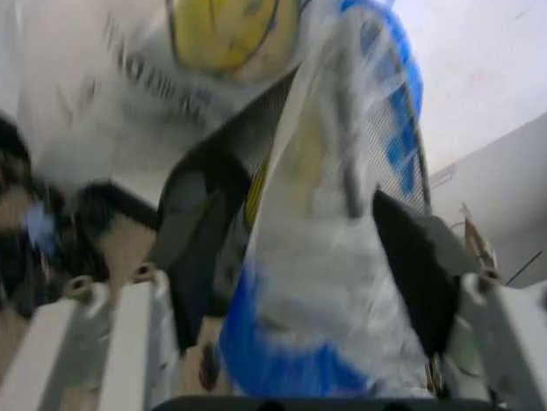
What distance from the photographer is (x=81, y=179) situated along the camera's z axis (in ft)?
0.778

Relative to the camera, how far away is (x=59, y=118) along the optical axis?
0.694ft

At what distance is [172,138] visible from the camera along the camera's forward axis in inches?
13.61

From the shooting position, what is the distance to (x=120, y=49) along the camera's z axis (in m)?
0.206

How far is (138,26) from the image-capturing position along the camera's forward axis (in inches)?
8.06

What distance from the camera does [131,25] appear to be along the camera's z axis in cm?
20.5

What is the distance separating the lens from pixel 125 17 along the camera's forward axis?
20.5cm

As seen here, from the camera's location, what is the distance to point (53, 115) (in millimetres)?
213

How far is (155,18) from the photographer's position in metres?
0.205
